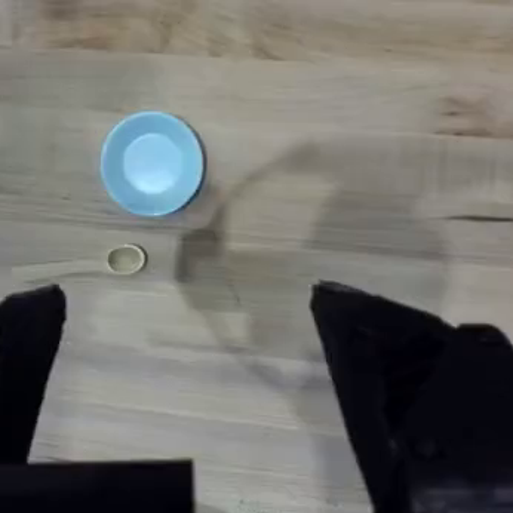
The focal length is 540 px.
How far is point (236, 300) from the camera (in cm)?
42.5
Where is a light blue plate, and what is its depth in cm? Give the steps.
Pixel: (153, 154)
Endpoints: (152, 111), (152, 215)
Apparent size = 215 - 111 = 104 px
Physical size ≈ 7.8 cm
Distance from the camera = focal length * physical size / apparent size = 540 * 7.8 / 104 = 40.5 cm
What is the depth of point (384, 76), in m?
0.392
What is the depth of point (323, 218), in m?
0.409
